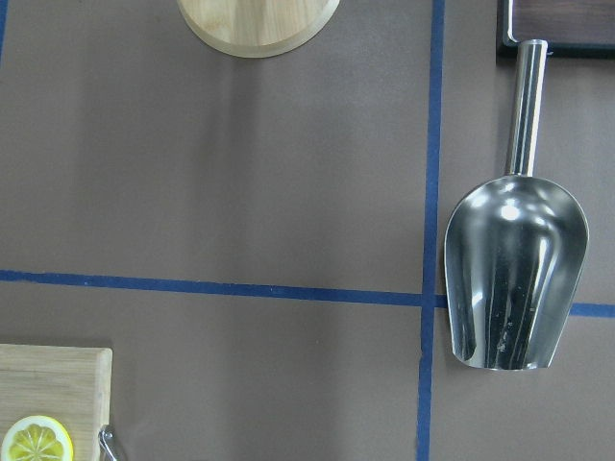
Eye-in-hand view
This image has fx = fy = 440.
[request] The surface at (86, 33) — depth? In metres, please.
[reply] 0.406 m
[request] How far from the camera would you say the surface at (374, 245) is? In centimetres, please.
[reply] 36.4 cm
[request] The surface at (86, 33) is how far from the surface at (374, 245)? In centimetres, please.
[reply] 32.4 cm
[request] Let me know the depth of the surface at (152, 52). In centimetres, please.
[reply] 39.8 cm
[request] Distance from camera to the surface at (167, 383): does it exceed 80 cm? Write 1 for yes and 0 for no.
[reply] 0
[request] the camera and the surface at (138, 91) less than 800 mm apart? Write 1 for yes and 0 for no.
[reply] 1
